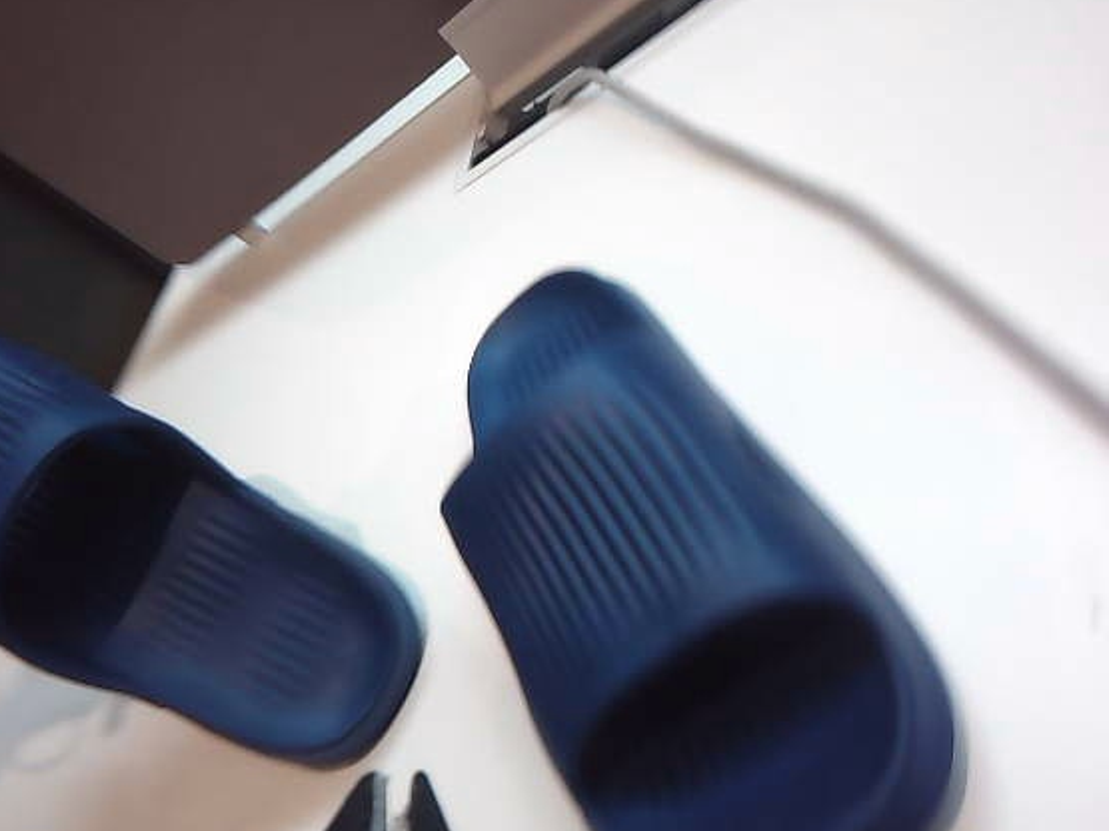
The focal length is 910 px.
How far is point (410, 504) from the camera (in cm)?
44.8
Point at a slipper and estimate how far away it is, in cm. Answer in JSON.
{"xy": [738, 702], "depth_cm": 24.5}
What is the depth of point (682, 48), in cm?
50.1
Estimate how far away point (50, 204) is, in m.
3.407
